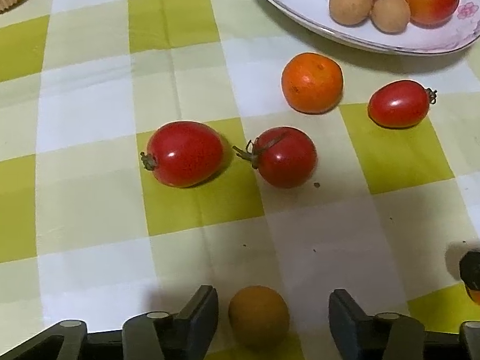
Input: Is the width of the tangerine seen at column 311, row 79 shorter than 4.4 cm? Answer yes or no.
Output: Yes
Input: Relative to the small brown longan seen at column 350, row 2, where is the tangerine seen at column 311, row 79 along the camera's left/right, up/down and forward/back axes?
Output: Left 2.7 cm, down 5.9 cm and back 2.1 cm
